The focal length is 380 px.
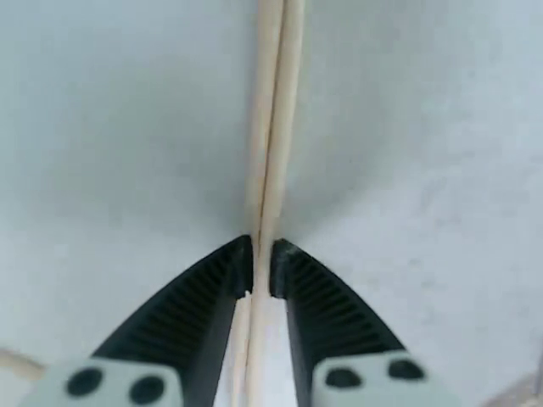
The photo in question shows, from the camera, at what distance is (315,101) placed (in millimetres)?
119

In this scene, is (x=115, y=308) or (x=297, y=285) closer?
(x=297, y=285)

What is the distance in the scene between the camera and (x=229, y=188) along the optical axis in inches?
5.15

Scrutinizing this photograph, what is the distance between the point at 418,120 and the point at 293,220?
5.2 centimetres

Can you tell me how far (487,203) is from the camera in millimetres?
134

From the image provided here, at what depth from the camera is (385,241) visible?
139 mm

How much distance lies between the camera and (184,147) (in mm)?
123

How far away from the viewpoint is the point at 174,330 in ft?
0.301

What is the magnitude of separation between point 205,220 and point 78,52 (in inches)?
2.50

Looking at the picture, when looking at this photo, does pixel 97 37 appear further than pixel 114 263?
No

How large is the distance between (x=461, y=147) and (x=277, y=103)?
6.2cm

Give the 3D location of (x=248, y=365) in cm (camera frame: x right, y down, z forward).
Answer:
(-0.8, 6.9, 15.8)

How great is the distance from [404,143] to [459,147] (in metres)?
0.018

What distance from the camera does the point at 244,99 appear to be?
11.9cm

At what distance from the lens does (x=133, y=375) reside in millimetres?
75

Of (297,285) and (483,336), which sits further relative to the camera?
(483,336)

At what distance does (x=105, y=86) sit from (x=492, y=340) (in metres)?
0.171

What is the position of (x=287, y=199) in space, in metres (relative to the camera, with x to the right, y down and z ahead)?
(0.007, 0.001, 0.132)

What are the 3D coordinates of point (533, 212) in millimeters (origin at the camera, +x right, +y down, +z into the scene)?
(93, 5, 135)

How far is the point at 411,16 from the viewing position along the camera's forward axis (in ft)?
0.360

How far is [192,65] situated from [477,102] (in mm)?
88
